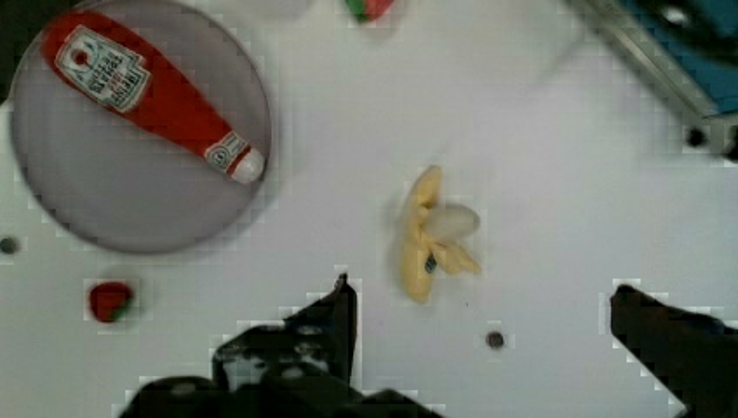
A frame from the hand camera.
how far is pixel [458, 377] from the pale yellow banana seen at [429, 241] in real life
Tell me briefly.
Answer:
The straight-line distance between the pale yellow banana seen at [429, 241] and pixel [458, 377] is 0.136 m.
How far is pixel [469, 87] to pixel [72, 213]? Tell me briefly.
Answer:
Going straight from pixel [469, 87] to pixel [72, 213] covers 0.407 m.
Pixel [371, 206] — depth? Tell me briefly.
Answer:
Seen from the camera, pixel [371, 206] lies at a depth of 0.537 m.
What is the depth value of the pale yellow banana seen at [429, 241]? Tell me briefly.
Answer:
The camera is separated from the pale yellow banana seen at [429, 241] by 0.513 m.
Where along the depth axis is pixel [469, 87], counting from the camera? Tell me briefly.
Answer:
The estimated depth of pixel [469, 87] from the camera is 0.544 m.
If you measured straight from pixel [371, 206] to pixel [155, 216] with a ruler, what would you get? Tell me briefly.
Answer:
A string stretched from pixel [371, 206] to pixel [155, 216] would measure 0.209 m.
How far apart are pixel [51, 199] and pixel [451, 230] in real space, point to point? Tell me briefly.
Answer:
Taking depth into account, pixel [51, 199] and pixel [451, 230] are 0.385 m apart.
